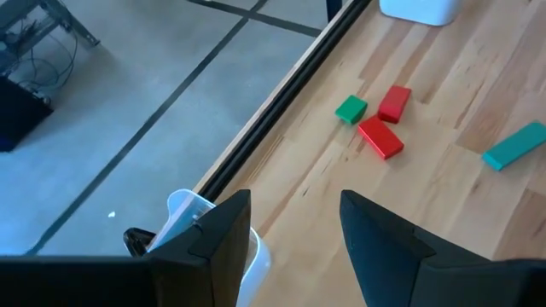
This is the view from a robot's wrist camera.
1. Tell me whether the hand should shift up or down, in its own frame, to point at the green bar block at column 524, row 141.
down
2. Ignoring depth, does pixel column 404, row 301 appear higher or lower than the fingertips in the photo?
lower
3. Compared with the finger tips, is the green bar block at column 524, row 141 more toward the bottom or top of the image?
top
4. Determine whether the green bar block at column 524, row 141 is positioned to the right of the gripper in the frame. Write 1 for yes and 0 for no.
1
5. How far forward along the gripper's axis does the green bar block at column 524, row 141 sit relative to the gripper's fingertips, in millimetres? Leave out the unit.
210
